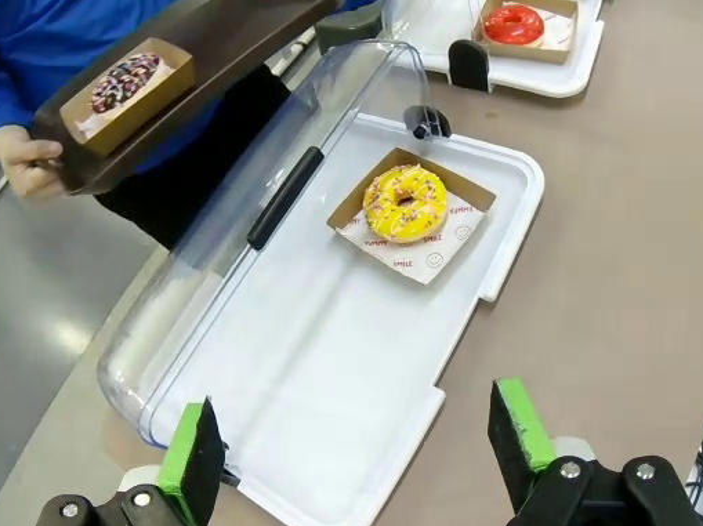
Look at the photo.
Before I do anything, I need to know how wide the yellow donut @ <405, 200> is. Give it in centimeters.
9.2
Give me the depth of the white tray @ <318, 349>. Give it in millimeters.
511
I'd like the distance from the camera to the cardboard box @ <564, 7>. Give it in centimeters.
64.5
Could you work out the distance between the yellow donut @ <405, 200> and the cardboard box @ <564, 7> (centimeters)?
42.4
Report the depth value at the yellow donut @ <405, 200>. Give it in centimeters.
55.6
